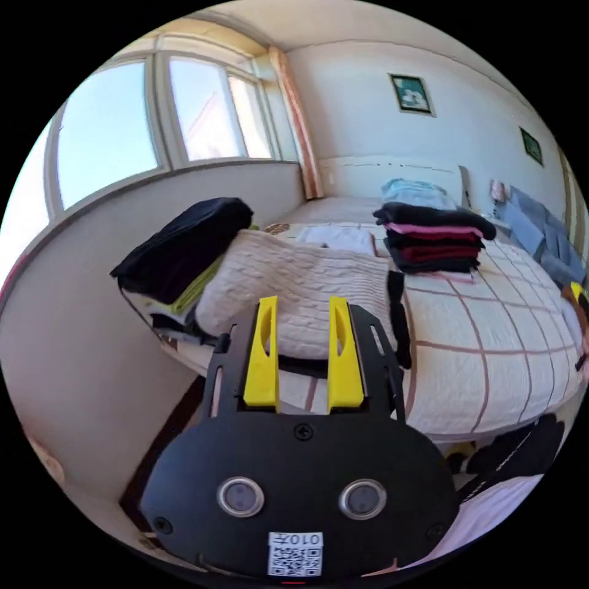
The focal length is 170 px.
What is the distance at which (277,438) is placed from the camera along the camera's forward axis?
45 mm

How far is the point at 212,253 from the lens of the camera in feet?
1.271

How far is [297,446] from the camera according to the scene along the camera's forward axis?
4.2 centimetres

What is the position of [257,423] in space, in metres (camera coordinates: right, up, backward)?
(-0.013, -0.041, -0.048)

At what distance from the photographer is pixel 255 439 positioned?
4.4 centimetres

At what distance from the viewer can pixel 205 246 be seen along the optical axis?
37.3cm

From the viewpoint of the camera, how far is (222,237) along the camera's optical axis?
0.398 metres

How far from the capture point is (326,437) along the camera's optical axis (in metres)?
0.044

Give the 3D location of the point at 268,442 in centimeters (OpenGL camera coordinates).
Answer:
(-0.9, -4.5, -4.3)

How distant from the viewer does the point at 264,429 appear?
47 mm

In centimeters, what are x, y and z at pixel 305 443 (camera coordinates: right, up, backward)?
(0.3, -4.5, -4.3)

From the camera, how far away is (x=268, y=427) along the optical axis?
48 mm
